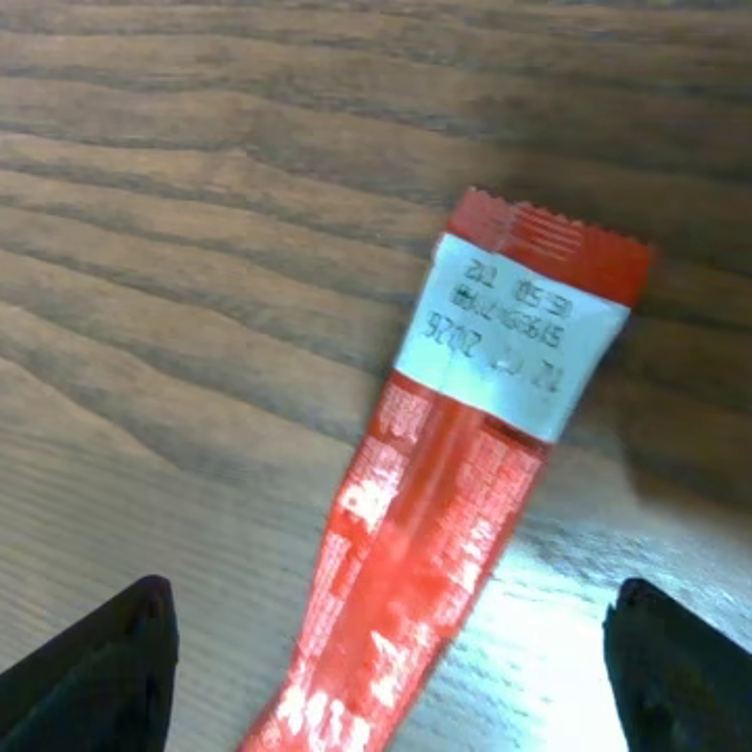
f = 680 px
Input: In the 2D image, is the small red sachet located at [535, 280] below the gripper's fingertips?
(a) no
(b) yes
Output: a
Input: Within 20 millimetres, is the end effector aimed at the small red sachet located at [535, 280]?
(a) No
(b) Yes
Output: a
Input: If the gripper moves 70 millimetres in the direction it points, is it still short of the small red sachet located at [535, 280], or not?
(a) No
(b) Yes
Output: a
